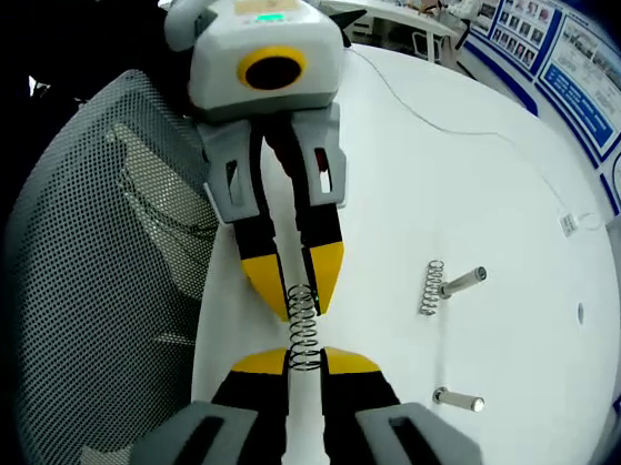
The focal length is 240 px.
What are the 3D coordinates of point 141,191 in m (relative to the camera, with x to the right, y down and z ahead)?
(-0.141, -0.035, 0.157)

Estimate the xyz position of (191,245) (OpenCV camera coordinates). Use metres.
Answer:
(-0.116, 0.013, 0.209)

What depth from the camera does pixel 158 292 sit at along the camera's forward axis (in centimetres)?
16.8

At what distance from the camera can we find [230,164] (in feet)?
0.40

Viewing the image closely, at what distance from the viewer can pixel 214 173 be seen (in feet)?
0.39

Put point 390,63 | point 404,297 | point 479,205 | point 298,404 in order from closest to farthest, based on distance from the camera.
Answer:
point 298,404 < point 404,297 < point 479,205 < point 390,63

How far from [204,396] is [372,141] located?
33.8cm

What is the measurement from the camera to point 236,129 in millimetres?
116

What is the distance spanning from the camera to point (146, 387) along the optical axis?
0.13 m

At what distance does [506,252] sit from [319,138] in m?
0.27

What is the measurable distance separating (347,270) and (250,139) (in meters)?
0.14

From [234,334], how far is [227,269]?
5.9 centimetres

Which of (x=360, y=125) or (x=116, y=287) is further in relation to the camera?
(x=360, y=125)

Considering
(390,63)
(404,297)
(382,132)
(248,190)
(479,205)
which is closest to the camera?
(248,190)

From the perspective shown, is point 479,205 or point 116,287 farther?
point 479,205

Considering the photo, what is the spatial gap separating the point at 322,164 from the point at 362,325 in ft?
0.44

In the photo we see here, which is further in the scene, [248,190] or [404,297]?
[404,297]

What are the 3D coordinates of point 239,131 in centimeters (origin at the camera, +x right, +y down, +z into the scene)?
(-3.9, -5.6, 11.7)

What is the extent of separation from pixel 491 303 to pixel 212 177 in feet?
0.94

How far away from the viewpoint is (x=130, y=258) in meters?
0.15

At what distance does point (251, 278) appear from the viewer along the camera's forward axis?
0.439 ft

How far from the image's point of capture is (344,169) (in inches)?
5.19

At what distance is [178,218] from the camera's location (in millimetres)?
195
